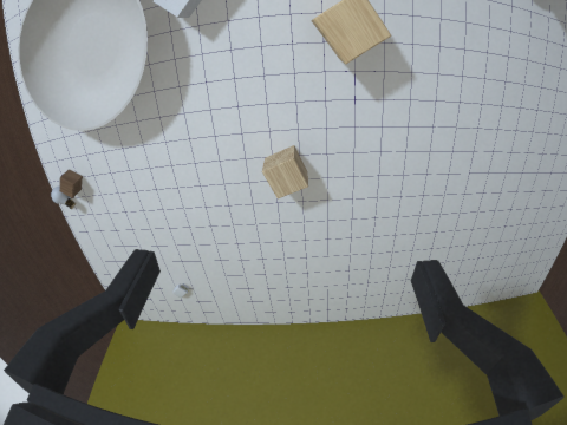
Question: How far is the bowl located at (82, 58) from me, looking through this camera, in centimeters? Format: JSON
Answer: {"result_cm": 29.2}

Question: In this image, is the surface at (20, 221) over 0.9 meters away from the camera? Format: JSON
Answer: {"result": true}

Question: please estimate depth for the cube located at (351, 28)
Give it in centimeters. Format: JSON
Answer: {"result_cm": 23.6}

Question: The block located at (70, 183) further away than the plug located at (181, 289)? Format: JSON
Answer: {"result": false}

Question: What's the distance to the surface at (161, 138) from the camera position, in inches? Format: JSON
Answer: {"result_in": 14.1}

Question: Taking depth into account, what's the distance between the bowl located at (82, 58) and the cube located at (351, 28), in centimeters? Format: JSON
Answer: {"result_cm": 31.3}

